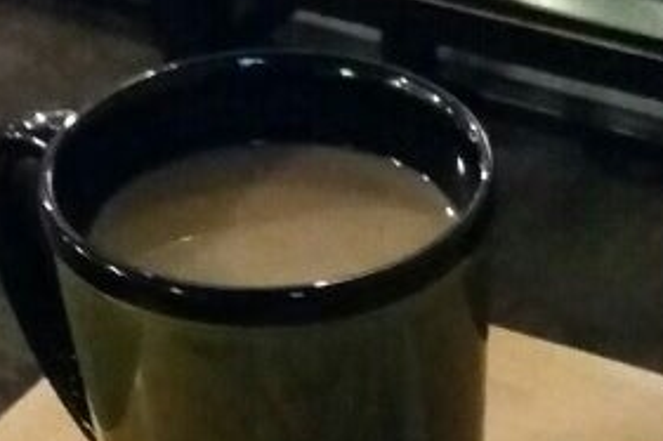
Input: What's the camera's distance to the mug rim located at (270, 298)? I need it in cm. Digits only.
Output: 52.8
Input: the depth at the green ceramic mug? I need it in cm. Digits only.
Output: 53.9
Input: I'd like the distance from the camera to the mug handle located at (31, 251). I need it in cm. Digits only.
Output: 58.7
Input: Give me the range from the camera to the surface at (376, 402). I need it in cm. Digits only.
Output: 54.9
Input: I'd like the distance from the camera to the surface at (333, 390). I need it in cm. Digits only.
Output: 54.3
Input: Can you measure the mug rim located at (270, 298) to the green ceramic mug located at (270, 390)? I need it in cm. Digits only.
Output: 2.0
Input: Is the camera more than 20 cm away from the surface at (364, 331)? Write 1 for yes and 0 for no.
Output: 1
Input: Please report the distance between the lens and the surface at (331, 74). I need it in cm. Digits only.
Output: 58.7
